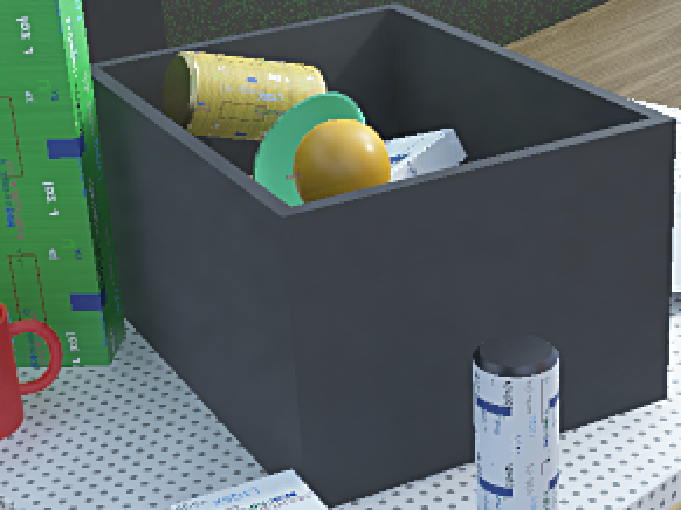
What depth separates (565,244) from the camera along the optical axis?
1071mm

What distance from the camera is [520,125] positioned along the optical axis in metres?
1.24

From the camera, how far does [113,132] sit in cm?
124.8

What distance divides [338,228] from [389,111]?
1.525ft

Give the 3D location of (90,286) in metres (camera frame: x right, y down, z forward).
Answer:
(-0.201, 0.025, 1.240)

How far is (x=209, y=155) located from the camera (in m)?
1.07

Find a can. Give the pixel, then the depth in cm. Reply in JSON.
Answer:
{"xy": [232, 94], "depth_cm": 123.3}

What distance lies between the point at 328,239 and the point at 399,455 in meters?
0.18

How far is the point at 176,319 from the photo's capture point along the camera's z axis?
3.981ft

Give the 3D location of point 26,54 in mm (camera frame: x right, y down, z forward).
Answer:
(-236, -150, 1165)

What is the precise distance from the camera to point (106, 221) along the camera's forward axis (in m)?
1.27

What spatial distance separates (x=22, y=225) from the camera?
1.22 metres

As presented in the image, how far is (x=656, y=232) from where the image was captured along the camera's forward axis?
110.5 centimetres
